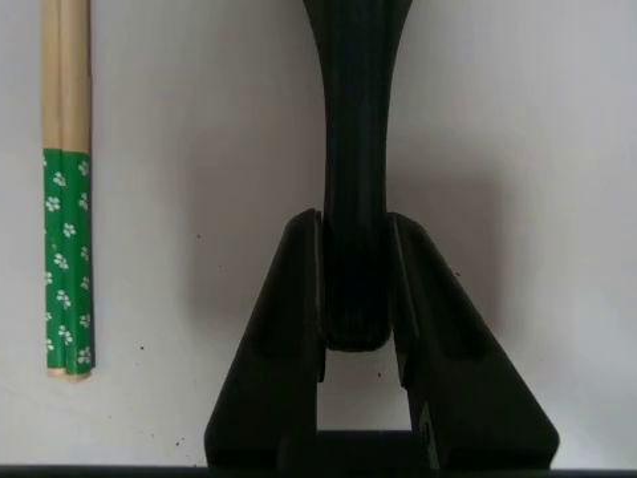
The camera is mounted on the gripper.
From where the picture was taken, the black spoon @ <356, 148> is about 12 cm away.
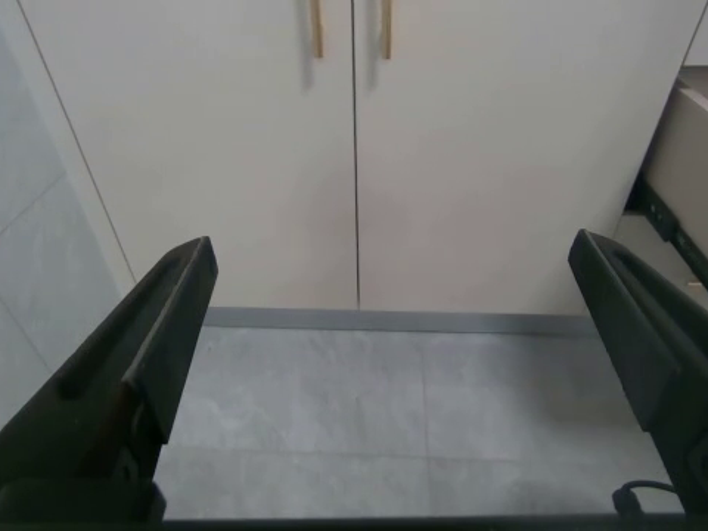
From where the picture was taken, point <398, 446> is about 83 cm away.
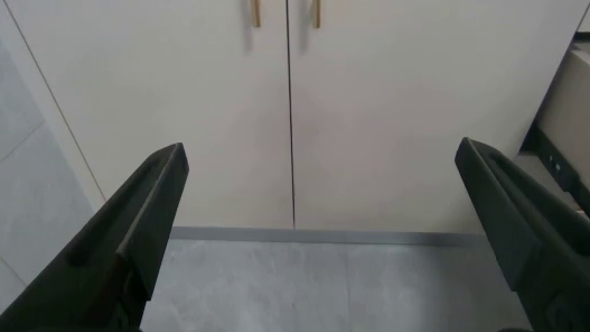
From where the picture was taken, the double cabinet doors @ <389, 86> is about 59 cm away.
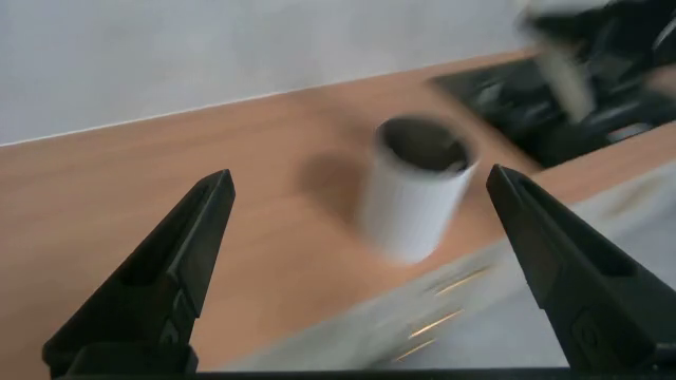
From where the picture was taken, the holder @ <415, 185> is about 44 cm away.
